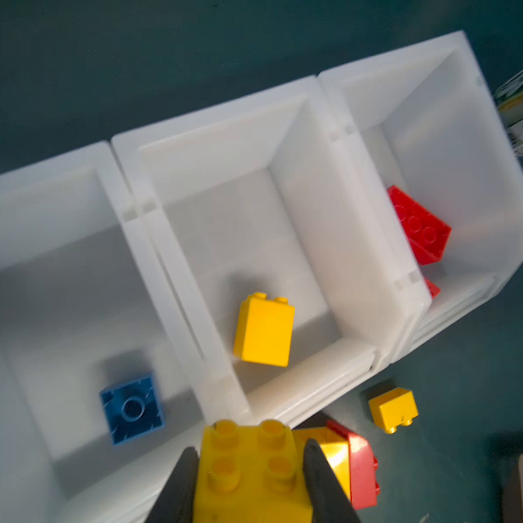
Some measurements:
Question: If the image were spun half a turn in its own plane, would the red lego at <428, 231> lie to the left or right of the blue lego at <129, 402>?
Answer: left

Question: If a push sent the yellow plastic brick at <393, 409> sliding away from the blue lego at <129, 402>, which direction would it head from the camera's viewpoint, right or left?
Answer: right

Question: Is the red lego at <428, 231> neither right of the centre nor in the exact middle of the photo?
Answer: no

